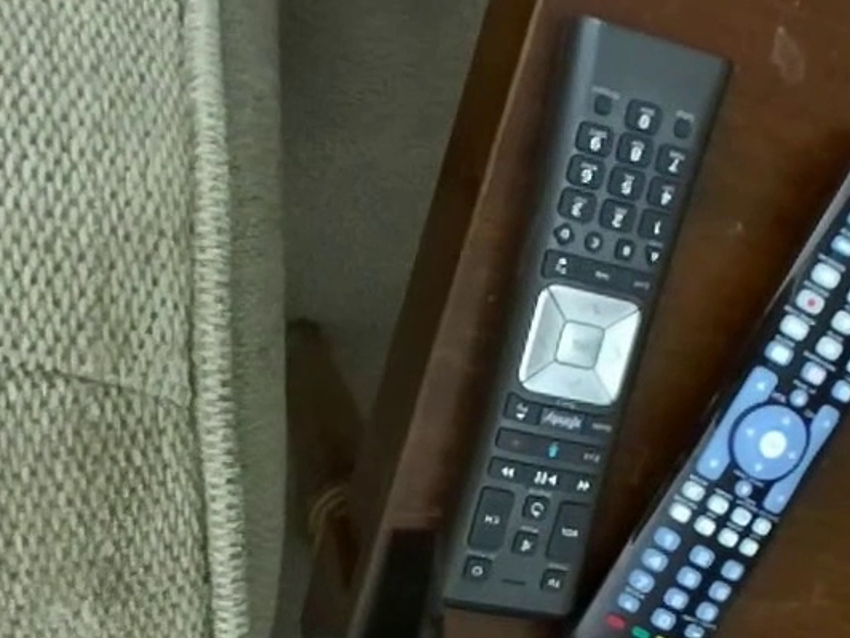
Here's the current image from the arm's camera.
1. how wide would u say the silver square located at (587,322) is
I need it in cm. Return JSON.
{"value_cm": 3.2}
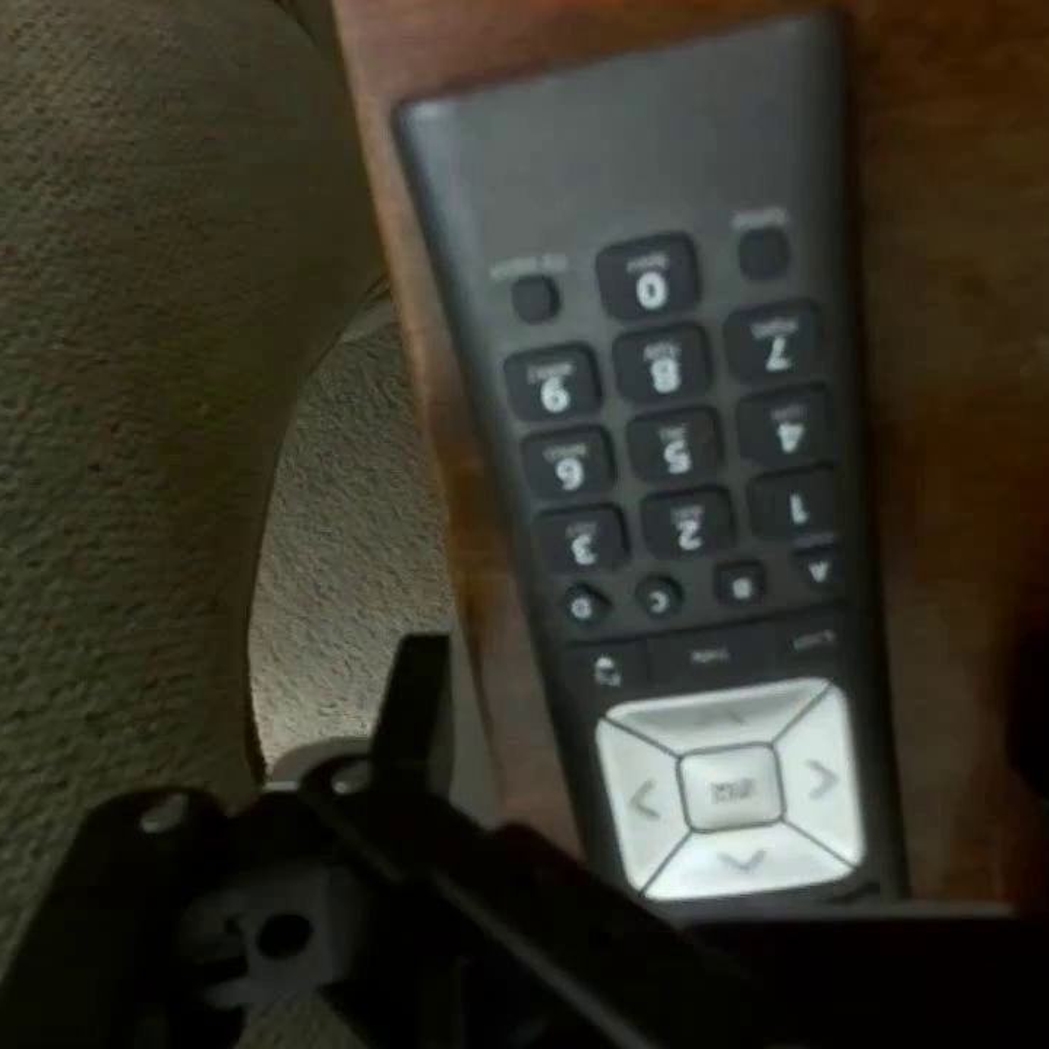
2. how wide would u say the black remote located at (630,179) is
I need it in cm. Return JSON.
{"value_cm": 4.5}
